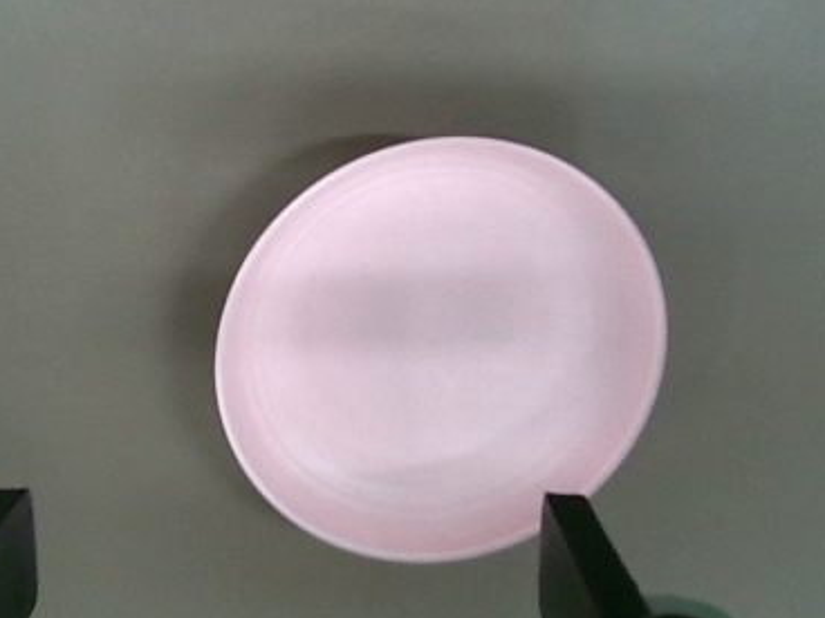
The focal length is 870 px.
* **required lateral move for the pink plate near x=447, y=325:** right
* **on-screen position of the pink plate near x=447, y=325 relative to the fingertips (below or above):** above
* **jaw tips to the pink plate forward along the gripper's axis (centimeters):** 23.7
